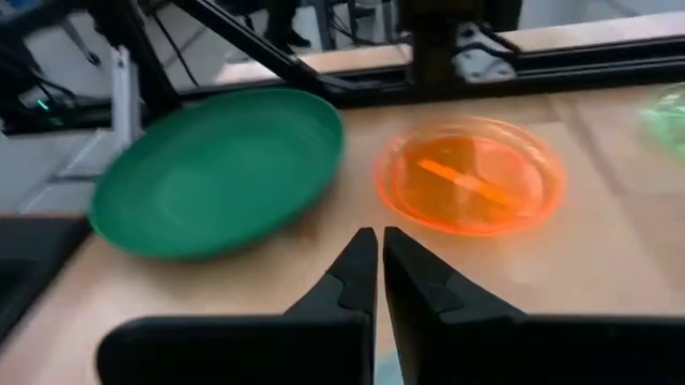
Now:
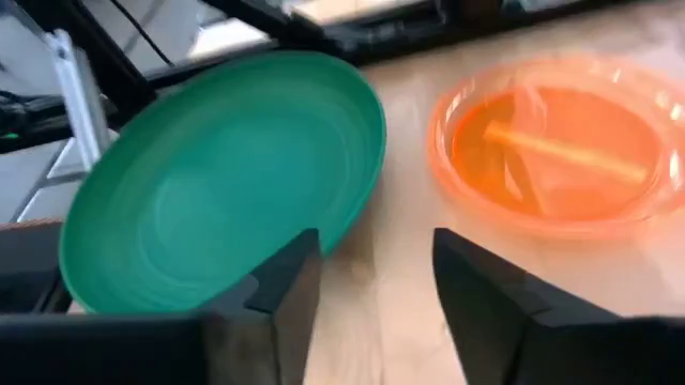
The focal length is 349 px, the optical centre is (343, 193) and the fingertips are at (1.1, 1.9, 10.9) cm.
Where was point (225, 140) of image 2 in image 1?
[228, 143]
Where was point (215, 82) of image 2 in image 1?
[227, 103]
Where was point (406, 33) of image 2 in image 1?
[379, 87]
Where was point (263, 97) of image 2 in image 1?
[262, 116]
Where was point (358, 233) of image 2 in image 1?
[309, 219]
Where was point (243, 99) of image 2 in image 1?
[247, 116]
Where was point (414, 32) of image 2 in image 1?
[385, 87]
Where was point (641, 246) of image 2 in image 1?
[503, 244]
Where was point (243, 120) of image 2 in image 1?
[244, 130]
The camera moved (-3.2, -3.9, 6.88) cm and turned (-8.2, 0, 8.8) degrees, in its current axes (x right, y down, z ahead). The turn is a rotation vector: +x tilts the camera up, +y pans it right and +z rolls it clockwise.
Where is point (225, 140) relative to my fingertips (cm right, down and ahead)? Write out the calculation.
In image 1: (228, 143)
Lens distortion: small
Without the rotation = (228, 143) rotated by (8.2, 0, -8.8) degrees = (214, 110)
Shift in y = 110 - 140 = -30 px
Pixels from centre = 110 - 193 = -83 px
Depth = (focal length * move down - pixels from centre * move ahead) / shift = (349 * (-3.9) - (-83) * 6.88) / (-30) = (-1361.1 - (-571.04)) / (-30) = -790.06 / (-30) = 26.3 cm
Right of the camera = (x - centre x) * depth / focal length = (225 - 343) * 26.3 / 349 = -8.9 cm
Down from the camera = (y - centre y) * depth / focal length = (140 - 193) * 26.3 / 349 = -4.0 cm
Offset = (right, down, depth) - fingertips = (-8.9, -4.0, 26.3) - (1.1, 1.9, 10.9) = (-10.0, -5.9, 15.4) cm
Between the fingers? no
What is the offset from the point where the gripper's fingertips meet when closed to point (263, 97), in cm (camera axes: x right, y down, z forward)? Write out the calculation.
In image 1: (262, 116)
Lens distortion: small
Without the rotation = (262, 116) rotated by (8.2, 0, -8.8) degrees = (244, 76)
Shift in y = 76 - 97 = -21 px
Pixels from centre = 76 - 193 = -117 px
Depth = (focal length * move down - pixels from centre * move ahead) / shift = (349 * (-3.9) - (-117) * 6.88) / (-21) = (-1361.1 - (-804.96)) / (-21) = -556.14 / (-21) = 26.5 cm
Right of the camera = (x - centre x) * depth / focal length = (263 - 343) * 26.5 / 349 = -6.1 cm
Down from the camera = (y - centre y) * depth / focal length = (97 - 193) * 26.5 / 349 = -7.3 cm
Offset = (right, down, depth) - fingertips = (-6.1, -7.3, 26.5) - (1.1, 1.9, 10.9) = (-7.2, -9.2, 15.6) cm
Between the fingers? no
